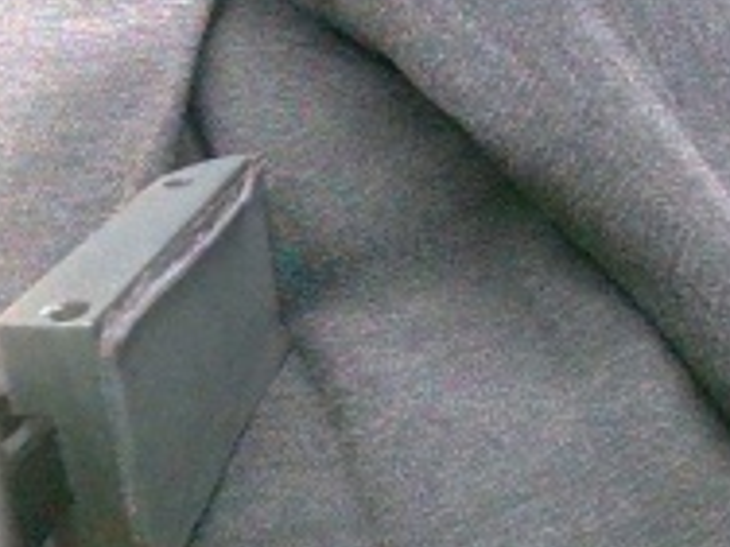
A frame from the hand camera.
The actual distance between the spot at (413,25) and the spot at (681,273) is close to 4.4 centimetres.
The spot at (417,269) lies at a distance from the spot at (475,475) of about 3.1 centimetres.
The spot at (413,25) is at a depth of 10.1 centimetres.
The nearer to the camera, of the spot at (122,420) and the spot at (60,98), is the spot at (122,420).
When the spot at (681,273) and the spot at (417,269) are compared by distance to the camera, the closer is the spot at (681,273).
The depth at the spot at (475,475) is 10.0 centimetres.
The distance of the spot at (557,180) from the spot at (122,420) is about 5.3 centimetres.
The spot at (557,180) appears at a camera distance of 9.9 centimetres.
